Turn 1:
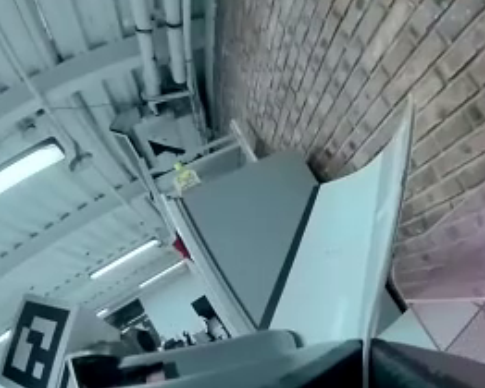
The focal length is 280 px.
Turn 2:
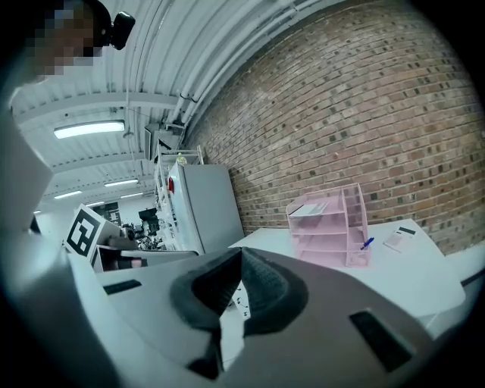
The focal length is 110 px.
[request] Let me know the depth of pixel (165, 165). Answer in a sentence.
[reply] The camera is separated from pixel (165, 165) by 1.39 m.
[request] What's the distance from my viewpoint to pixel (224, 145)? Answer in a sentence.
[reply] The z-distance from the camera to pixel (224, 145) is 1.27 m.
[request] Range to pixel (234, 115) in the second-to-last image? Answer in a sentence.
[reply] The z-distance from the camera to pixel (234, 115) in the second-to-last image is 1.95 m.
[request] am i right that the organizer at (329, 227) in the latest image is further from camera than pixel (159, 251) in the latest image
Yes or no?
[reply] Yes.
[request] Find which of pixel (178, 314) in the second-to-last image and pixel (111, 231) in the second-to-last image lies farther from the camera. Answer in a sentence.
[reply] Checking pixel (178, 314) in the second-to-last image against pixel (111, 231) in the second-to-last image, the farther from the camera turns out to be pixel (178, 314) in the second-to-last image.
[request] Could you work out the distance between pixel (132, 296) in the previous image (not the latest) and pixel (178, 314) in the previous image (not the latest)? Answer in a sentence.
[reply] The straight-line distance between pixel (132, 296) in the previous image (not the latest) and pixel (178, 314) in the previous image (not the latest) is 0.93 m.
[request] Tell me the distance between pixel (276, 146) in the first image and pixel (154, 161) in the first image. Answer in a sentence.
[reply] As the crow flies, pixel (276, 146) in the first image to pixel (154, 161) in the first image is 1.16 m.
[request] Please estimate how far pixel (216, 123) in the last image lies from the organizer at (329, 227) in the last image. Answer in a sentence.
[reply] The actual distance between pixel (216, 123) in the last image and the organizer at (329, 227) in the last image is close to 1.55 m.
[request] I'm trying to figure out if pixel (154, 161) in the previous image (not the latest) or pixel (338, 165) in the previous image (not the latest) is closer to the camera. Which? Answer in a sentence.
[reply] Pixel (154, 161) in the previous image (not the latest) and pixel (338, 165) in the previous image (not the latest) differ in depth, and the closer of them is pixel (338, 165) in the previous image (not the latest).
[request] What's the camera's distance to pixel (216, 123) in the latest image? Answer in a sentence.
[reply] The range from the camera to pixel (216, 123) in the latest image is 1.30 m.
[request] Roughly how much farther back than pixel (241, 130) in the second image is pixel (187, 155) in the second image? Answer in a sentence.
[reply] How much farther pixel (187, 155) in the second image is than pixel (241, 130) in the second image from the camera: 0.43 m.
